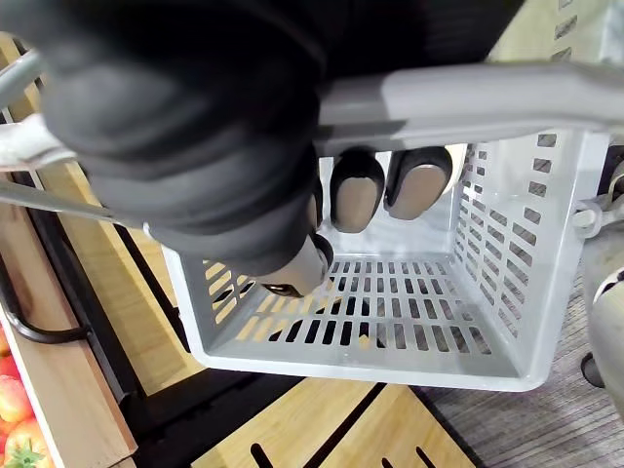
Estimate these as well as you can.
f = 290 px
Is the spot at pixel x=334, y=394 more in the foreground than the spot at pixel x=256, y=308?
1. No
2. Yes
1
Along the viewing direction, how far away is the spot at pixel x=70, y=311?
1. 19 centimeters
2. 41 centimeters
2
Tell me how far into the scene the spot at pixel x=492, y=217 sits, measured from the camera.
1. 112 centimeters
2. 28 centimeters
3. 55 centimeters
2
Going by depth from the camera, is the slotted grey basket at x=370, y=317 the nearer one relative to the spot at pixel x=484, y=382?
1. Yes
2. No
2
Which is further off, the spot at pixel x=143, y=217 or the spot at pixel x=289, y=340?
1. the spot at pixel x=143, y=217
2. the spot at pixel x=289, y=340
2
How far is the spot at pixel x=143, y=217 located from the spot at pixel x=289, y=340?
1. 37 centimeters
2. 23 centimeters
2
